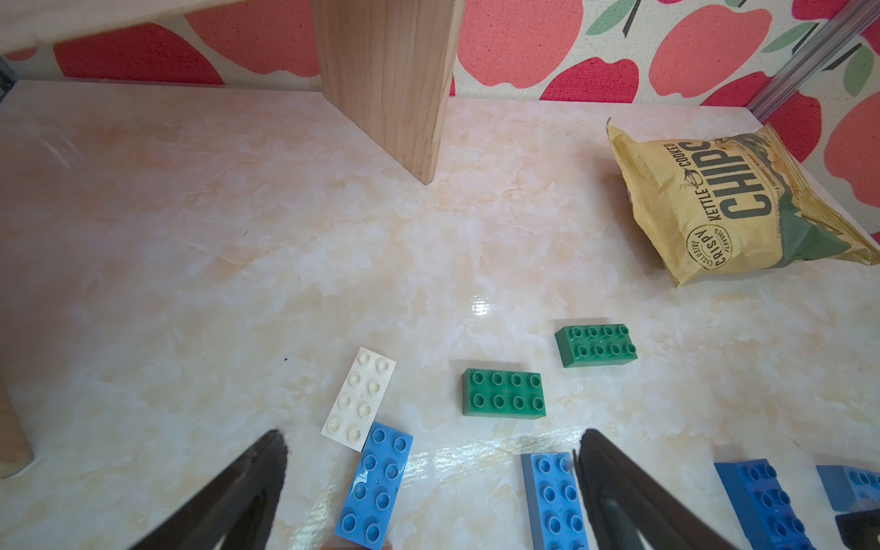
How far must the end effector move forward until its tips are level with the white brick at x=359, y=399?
about 10.2 cm
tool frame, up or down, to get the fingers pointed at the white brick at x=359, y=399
down
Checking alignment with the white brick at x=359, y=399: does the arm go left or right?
left
